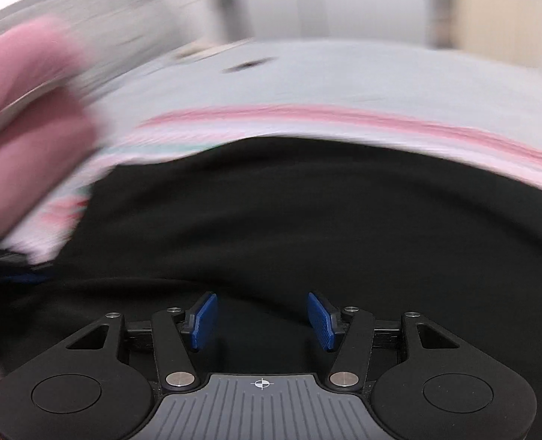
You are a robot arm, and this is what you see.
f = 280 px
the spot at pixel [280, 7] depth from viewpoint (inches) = 60
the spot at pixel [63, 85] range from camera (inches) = 14
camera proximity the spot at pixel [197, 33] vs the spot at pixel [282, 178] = spot at pixel [282, 178]
